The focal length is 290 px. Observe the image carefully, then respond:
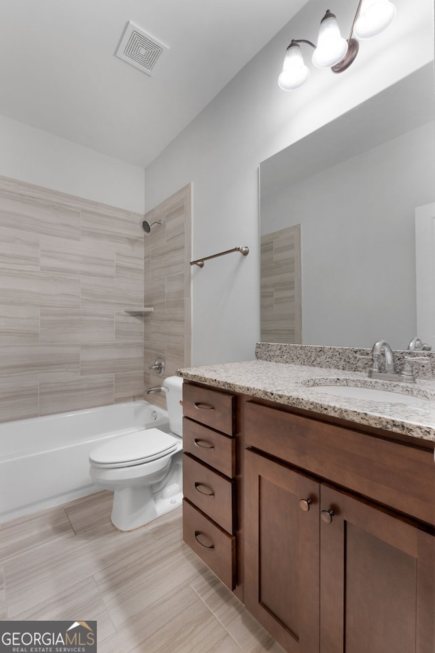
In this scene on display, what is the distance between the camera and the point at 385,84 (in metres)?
1.08

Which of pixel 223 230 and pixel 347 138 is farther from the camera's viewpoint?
pixel 223 230

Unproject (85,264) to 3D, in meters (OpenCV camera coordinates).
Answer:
(-1.13, -0.53, 2.49)

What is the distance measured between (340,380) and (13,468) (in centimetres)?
181

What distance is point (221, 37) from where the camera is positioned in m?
1.51

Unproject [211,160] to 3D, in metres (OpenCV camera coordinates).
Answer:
(-0.04, -1.10, 1.94)

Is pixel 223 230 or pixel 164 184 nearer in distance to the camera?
pixel 223 230

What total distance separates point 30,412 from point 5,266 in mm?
1115

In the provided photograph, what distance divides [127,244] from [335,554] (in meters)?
2.67

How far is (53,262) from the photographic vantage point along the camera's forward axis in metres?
2.34

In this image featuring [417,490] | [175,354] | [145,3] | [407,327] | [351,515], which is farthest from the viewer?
[175,354]

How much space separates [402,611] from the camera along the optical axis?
599 mm

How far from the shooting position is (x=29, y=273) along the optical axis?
224cm

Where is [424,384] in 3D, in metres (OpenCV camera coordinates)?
(0.68, 0.19, 0.96)

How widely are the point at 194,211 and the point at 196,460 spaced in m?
1.65

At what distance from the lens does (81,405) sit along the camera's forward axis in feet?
8.09

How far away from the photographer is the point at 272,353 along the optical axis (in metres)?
1.52

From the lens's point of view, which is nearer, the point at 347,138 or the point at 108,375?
the point at 347,138

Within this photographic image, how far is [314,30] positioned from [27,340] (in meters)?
2.55

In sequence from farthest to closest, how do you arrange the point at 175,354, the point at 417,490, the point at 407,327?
1. the point at 175,354
2. the point at 407,327
3. the point at 417,490

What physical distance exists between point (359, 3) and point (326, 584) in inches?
75.3

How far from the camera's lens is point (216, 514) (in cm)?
112

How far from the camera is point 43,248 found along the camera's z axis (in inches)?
90.6
